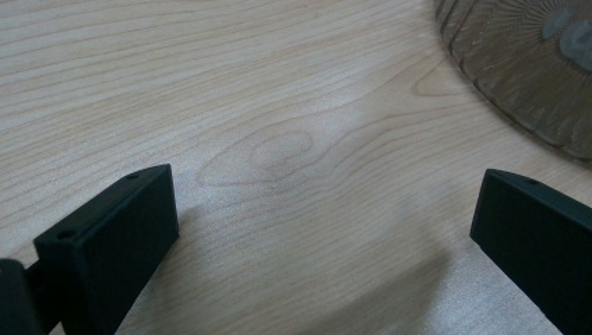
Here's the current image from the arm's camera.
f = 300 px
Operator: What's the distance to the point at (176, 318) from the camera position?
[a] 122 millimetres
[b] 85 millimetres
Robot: b
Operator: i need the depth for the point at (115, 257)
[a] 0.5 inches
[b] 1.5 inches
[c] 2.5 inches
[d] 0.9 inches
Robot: c
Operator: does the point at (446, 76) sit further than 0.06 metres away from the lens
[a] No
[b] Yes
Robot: b
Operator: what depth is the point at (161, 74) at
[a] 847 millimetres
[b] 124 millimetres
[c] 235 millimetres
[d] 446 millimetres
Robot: b
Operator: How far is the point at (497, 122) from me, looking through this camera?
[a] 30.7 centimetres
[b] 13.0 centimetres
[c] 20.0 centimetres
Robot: b
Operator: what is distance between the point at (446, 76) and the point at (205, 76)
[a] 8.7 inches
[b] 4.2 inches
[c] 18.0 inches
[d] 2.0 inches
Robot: b
